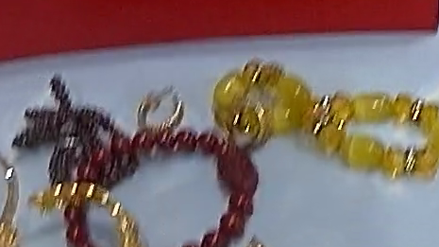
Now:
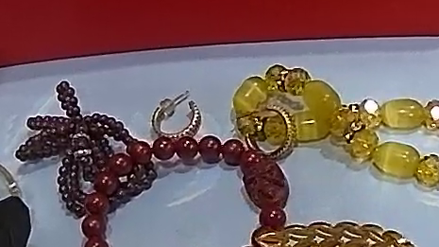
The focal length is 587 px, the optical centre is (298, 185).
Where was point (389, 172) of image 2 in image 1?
[355, 163]
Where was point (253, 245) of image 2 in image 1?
[220, 230]
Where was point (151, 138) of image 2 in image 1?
[135, 130]
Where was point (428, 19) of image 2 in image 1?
[405, 15]
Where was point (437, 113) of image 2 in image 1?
[405, 106]
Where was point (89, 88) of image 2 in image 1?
[84, 82]
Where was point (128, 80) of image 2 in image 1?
[122, 74]
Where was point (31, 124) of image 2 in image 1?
[27, 116]
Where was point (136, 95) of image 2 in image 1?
[126, 88]
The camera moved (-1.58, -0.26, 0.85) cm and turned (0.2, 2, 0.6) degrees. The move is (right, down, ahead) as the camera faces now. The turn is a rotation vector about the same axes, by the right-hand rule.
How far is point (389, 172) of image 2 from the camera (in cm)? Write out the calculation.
In image 1: (355, 163)
Lens distortion: small
With the camera's turn undone = (355, 163) rotated by (-0.2, -2, -0.6) degrees = (334, 165)
Disparity in x = 334 - 389 = -55 px
Pixels from centre = 334 - 298 = 36 px
Depth = (focal length * move right - pixels from centre * move ahead) / disparity = (587 * (-1.58) - 36 * 0.85) / (-55) = (-927.46 - 30.6) / (-55) = -958.06 / (-55) = 17.4 cm
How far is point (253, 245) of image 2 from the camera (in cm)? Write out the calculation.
In image 1: (220, 230)
Lens distortion: small
With the camera's turn undone = (220, 230) rotated by (-0.2, -2, -0.6) degrees = (200, 233)
Disparity in x = 200 - 253 = -53 px
Pixels from centre = 200 - 298 = -98 px
Depth = (focal length * move right - pixels from centre * move ahead) / disparity = (587 * (-1.58) - (-98) * 0.85) / (-53) = (-927.46 - (-83.3)) / (-53) = -844.16 / (-53) = 15.9 cm
